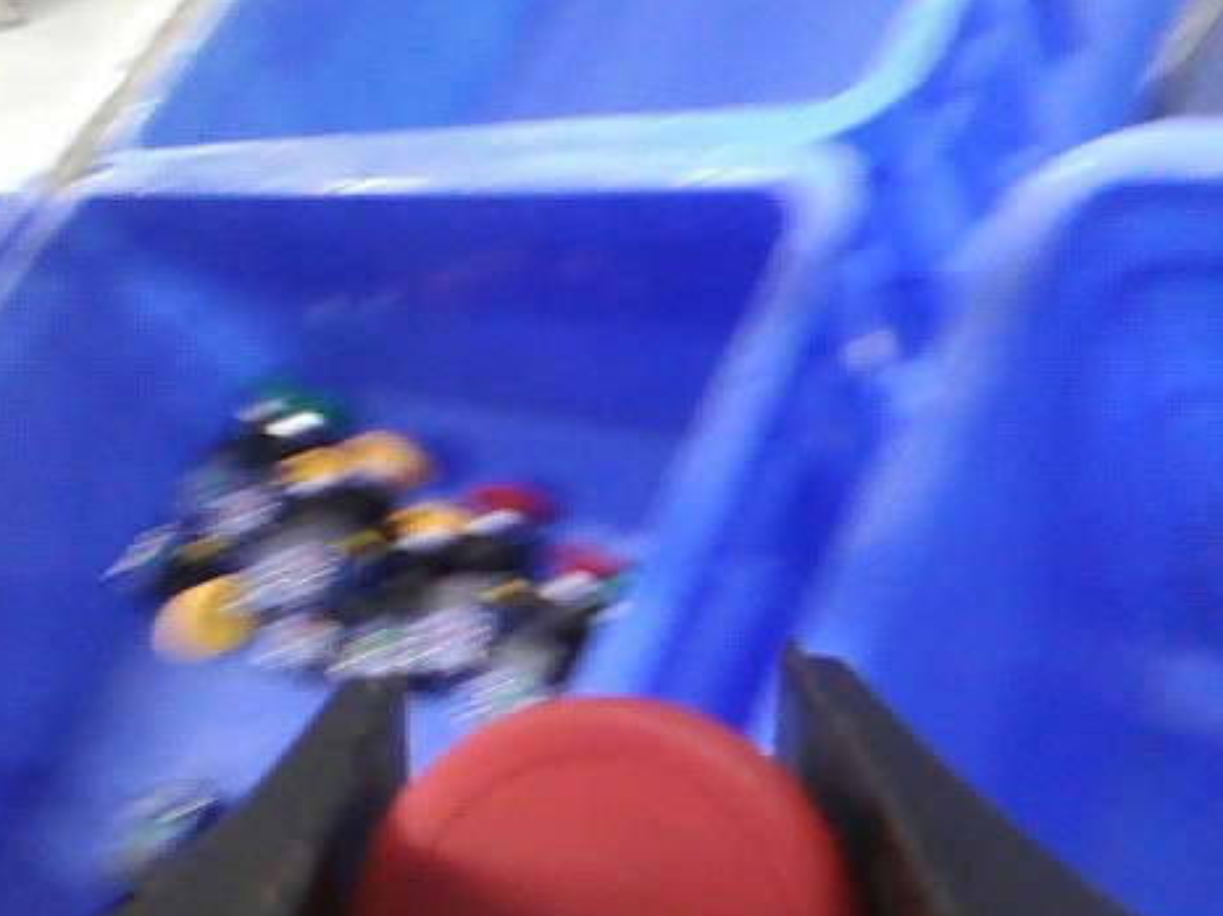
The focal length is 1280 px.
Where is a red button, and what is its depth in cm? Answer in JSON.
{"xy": [608, 888], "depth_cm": 9.0}
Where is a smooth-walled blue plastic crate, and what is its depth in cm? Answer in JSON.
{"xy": [1121, 572], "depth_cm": 35.7}
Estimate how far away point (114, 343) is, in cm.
62.1
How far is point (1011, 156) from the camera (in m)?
0.396
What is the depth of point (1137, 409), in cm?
33.2
